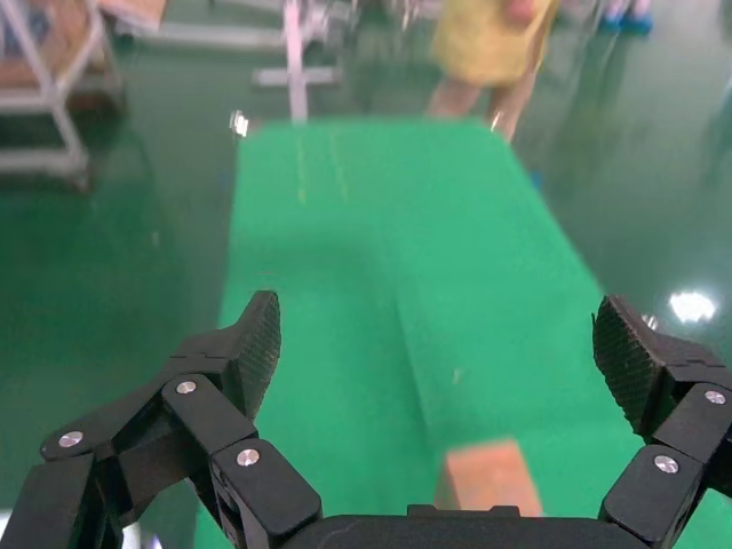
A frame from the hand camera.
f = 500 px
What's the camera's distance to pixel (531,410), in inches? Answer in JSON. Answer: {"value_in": 24.5}
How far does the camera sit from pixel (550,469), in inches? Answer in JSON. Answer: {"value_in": 22.2}
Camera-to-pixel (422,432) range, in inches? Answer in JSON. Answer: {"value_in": 24.4}
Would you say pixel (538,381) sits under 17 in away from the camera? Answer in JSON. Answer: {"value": false}
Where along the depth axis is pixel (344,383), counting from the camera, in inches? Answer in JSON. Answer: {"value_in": 27.1}
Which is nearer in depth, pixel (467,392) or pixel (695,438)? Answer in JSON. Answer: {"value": "pixel (695,438)"}
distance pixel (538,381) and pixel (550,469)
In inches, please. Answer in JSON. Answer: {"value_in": 4.9}
